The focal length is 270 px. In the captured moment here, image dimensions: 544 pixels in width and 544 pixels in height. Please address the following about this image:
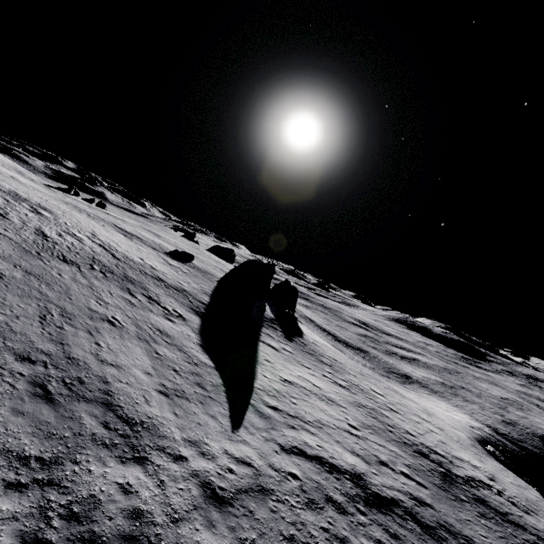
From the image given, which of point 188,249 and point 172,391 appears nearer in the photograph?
point 172,391

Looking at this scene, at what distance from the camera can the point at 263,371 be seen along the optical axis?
59.6 feet

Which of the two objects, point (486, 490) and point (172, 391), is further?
point (486, 490)

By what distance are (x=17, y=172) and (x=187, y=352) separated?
52.0 metres

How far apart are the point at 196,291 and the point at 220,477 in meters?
20.7

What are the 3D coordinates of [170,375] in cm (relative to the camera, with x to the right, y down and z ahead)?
(-465, 473, 1245)

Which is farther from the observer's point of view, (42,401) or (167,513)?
(42,401)

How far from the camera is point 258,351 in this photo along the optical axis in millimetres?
21344

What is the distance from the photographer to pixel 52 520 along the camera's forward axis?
5715 millimetres

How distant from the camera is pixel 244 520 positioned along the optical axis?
7730mm

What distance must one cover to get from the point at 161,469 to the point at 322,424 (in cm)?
968

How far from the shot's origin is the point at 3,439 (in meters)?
6.54

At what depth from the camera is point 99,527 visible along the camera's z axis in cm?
599

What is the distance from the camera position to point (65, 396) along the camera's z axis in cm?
851

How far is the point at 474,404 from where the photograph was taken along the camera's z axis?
75.3 meters

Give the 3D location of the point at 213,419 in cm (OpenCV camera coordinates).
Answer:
(-241, 610, 1124)

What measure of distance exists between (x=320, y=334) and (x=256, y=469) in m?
60.3

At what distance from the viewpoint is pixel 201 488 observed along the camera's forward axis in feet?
26.5

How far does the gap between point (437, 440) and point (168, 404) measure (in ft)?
70.1

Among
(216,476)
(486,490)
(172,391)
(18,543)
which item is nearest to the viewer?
(18,543)

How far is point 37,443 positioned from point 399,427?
69.5 feet

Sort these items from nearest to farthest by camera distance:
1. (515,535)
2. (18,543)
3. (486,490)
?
(18,543) < (515,535) < (486,490)

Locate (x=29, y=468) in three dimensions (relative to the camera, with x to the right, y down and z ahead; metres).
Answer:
(-5.66, 4.59, 6.34)
